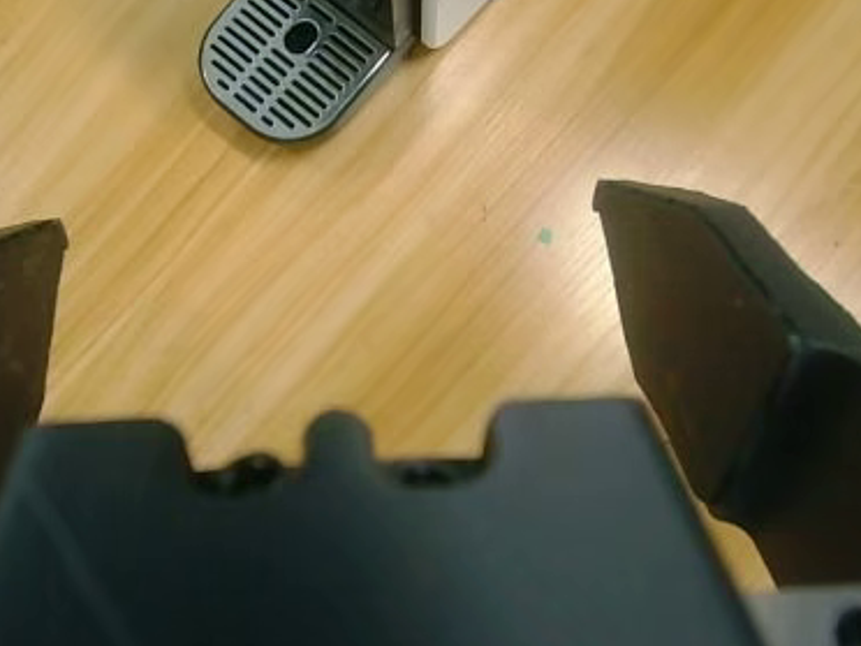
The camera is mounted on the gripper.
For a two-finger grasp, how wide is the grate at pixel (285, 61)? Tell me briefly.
Around 8.4 centimetres across.
